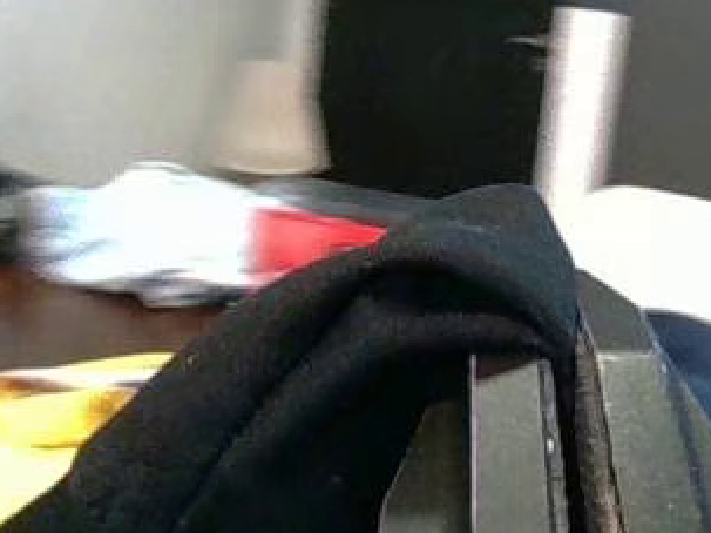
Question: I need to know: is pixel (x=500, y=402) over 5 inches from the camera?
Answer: no

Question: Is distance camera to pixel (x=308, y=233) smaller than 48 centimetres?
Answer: no

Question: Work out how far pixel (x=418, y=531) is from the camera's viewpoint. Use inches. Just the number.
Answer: 2.9

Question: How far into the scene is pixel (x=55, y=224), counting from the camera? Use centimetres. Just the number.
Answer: 94.7

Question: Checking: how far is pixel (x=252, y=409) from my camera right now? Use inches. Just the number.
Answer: 3.6

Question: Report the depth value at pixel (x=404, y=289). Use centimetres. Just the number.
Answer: 8.9

